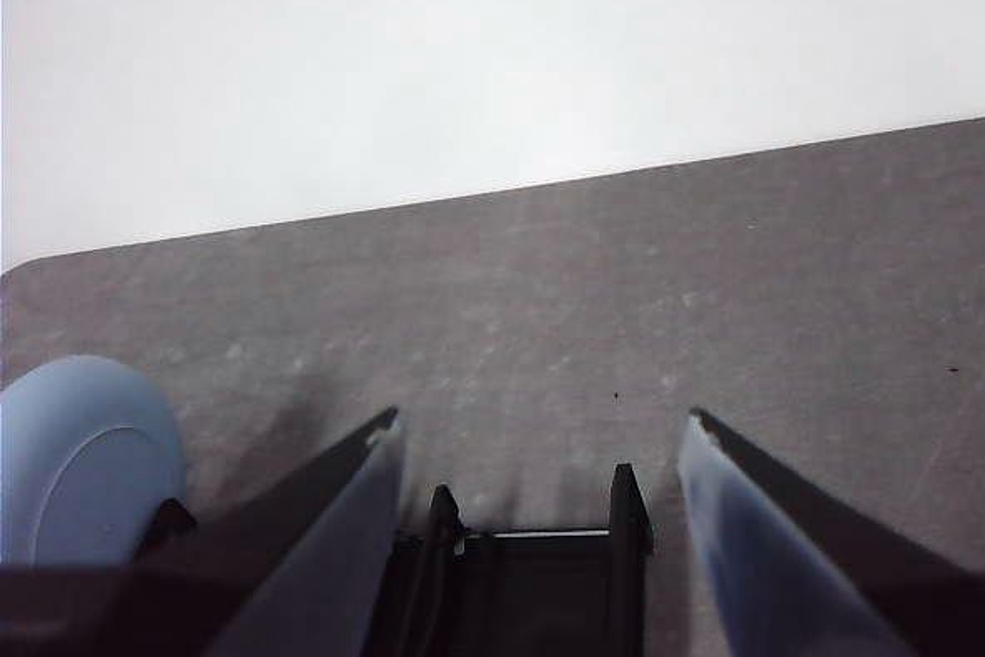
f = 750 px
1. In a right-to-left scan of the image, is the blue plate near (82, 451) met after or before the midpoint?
after
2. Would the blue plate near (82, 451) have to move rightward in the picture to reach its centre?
yes
